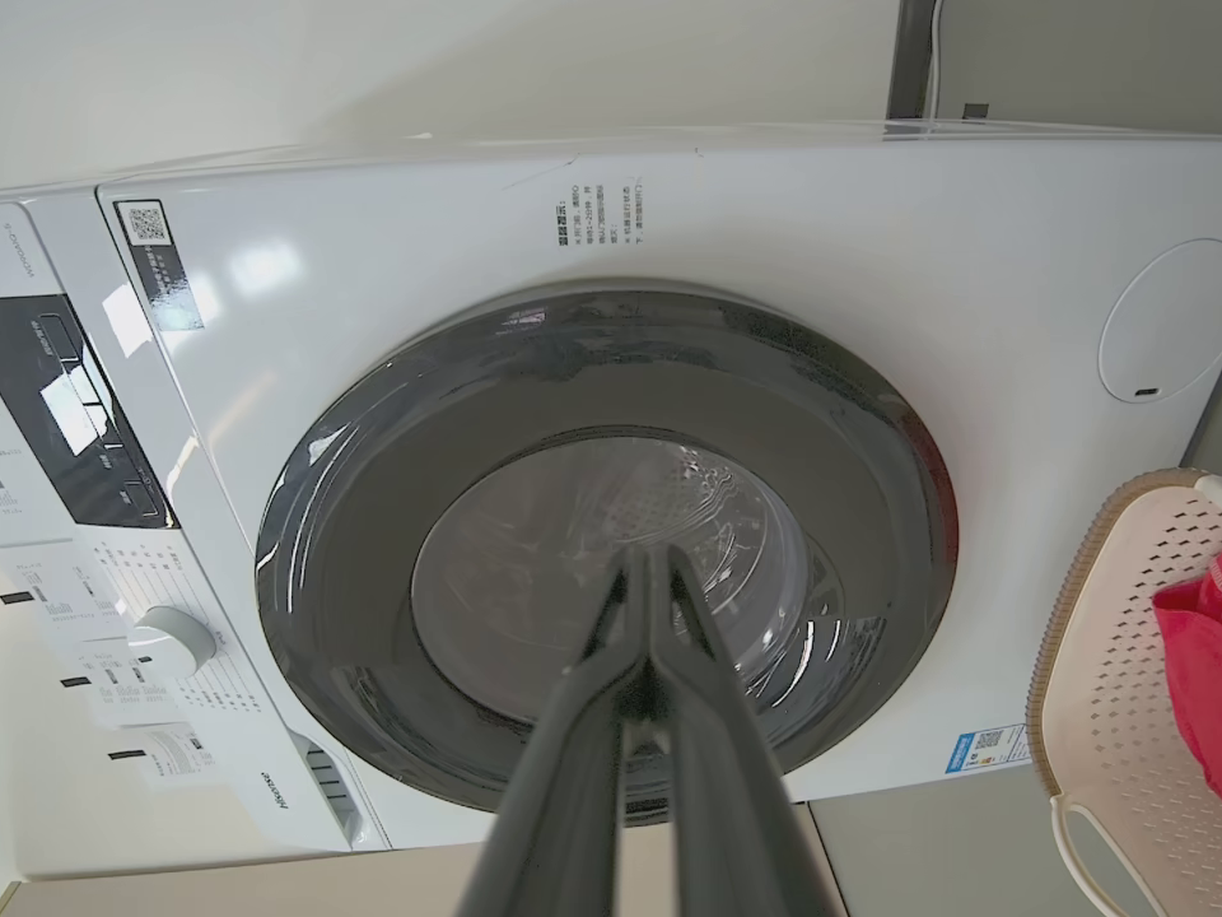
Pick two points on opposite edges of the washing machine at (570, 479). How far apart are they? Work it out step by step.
Real span ~ 76.2 cm
Edges: (73, 520), (1193, 428)
Span in pixels = sqrt((1193 - 73)**2 + (520 - 428)**2) = 1124 px
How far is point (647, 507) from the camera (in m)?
0.453
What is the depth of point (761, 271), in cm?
33.9
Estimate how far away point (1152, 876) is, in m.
0.386
